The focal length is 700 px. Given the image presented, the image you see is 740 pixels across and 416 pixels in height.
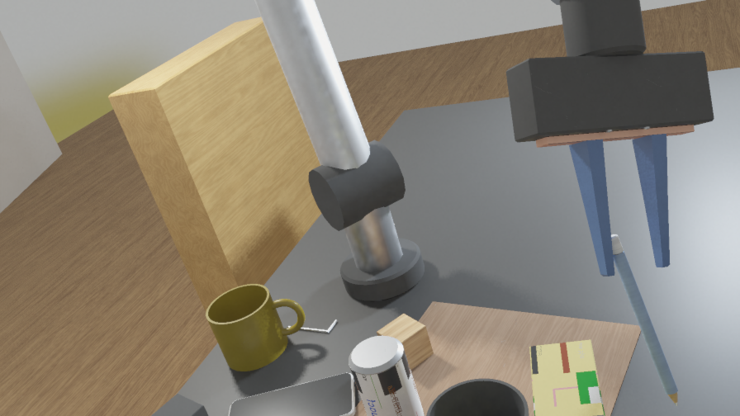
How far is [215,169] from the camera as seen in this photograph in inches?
71.75

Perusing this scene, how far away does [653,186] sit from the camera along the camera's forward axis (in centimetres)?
53.5

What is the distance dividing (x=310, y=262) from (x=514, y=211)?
33.1 centimetres

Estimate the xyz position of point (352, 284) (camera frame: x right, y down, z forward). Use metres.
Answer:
(-0.025, 0.106, 0.973)

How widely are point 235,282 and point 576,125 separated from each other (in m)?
1.487

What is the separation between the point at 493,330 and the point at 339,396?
0.659ft

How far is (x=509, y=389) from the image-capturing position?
60.2cm

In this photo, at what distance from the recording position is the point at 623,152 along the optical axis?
3.828 feet

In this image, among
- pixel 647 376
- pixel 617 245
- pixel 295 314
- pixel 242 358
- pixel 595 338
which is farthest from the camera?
pixel 295 314

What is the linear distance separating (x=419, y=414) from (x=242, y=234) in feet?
4.289

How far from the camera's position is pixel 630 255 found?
0.908 m

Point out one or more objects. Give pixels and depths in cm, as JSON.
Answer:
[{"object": "mug", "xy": [253, 331], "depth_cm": 88.8}, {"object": "pen", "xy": [643, 319], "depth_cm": 52.6}, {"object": "block", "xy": [410, 338], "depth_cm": 80.9}]

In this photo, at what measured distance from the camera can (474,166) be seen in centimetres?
127.4

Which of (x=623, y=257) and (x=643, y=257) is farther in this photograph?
(x=643, y=257)

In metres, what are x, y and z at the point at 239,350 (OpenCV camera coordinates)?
(-0.167, 0.181, 0.895)

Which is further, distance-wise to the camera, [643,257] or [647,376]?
[643,257]

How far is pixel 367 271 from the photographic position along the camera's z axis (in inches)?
38.58

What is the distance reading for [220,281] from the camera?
189.6 centimetres
